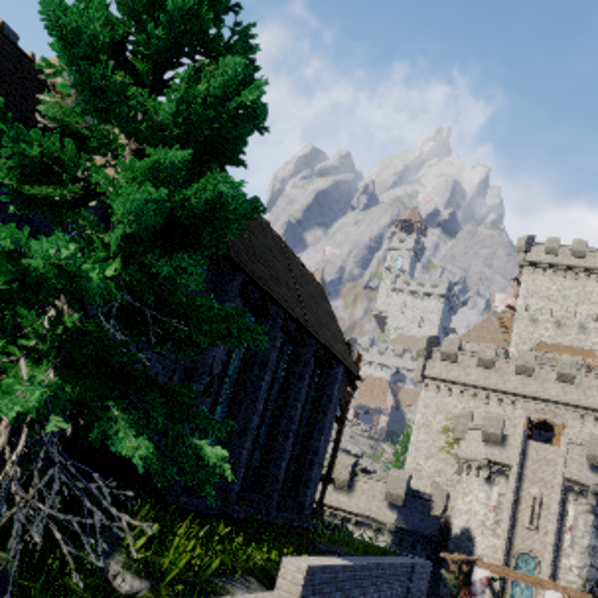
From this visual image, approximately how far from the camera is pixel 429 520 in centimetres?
4434

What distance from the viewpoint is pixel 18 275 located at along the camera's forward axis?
225 inches

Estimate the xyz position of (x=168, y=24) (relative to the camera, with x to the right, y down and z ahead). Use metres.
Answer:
(-1.44, -3.04, 6.84)

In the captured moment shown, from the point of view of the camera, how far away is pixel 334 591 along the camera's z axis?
44.2 ft

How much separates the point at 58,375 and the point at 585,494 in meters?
45.7

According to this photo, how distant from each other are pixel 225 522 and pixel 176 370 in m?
4.52

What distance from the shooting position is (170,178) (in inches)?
224

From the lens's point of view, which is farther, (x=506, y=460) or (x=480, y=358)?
(x=480, y=358)

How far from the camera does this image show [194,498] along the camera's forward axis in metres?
16.3

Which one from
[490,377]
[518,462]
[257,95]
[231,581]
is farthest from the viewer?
[490,377]

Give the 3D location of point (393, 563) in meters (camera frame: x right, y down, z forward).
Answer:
(2.66, 7.42, 18.18)

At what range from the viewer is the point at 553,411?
49588 millimetres

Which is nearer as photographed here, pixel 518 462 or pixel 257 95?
pixel 257 95

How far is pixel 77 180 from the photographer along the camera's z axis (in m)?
6.99

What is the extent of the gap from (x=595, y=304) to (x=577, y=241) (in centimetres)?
656

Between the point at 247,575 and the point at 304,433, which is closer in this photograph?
the point at 247,575

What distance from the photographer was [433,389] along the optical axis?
5333 centimetres

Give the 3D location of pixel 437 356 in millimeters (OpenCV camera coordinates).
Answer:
(11651, 4747, 53808)

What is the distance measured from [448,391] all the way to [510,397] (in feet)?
15.8

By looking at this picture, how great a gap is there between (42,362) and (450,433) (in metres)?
49.1

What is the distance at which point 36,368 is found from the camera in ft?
19.2

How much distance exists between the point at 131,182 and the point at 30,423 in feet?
7.43

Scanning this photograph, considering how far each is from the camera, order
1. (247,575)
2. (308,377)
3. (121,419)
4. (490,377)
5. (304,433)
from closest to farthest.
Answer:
1. (121,419)
2. (247,575)
3. (308,377)
4. (304,433)
5. (490,377)
